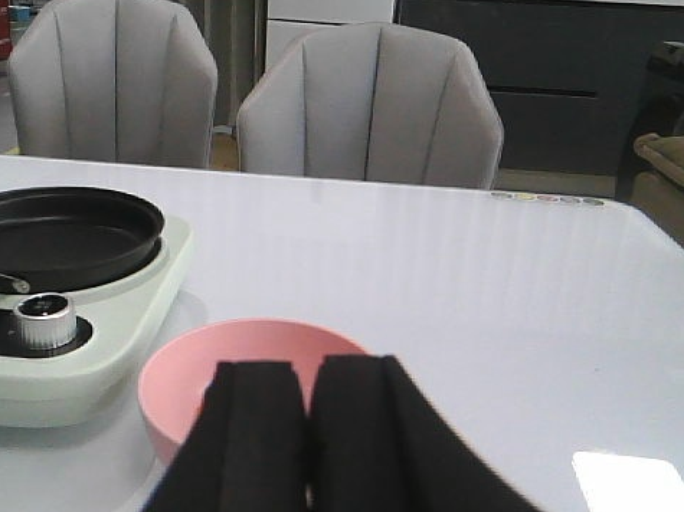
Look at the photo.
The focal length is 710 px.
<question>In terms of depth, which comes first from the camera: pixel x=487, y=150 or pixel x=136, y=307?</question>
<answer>Pixel x=136, y=307</answer>
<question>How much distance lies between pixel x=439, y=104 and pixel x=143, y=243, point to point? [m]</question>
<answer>Approximately 0.923 m</answer>
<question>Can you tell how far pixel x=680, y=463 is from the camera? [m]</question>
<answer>Approximately 0.441 m</answer>
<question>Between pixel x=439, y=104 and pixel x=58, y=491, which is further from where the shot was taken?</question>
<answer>Pixel x=439, y=104</answer>
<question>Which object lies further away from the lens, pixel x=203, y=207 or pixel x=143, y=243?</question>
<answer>Pixel x=203, y=207</answer>
